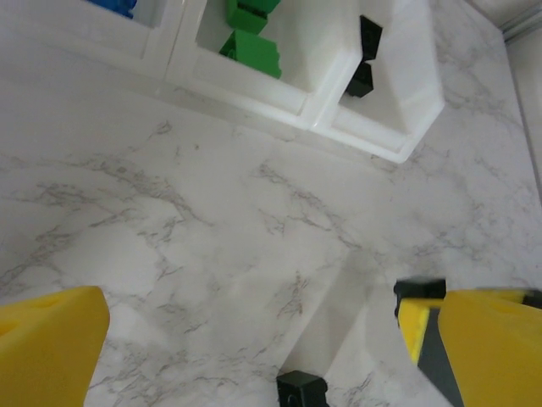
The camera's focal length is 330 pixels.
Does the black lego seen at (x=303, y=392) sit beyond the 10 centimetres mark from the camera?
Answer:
yes
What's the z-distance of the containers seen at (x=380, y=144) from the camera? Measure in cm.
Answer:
~31.2 centimetres
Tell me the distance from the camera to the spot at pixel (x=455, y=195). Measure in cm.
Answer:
~42.8 centimetres
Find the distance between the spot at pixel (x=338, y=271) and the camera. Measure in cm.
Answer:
~29.3 centimetres
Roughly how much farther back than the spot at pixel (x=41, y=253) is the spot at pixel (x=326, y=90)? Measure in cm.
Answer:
~7.4 centimetres
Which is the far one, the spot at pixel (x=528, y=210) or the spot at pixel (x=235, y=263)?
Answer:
the spot at pixel (x=528, y=210)
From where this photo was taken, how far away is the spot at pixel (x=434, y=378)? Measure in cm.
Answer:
~17.9 centimetres
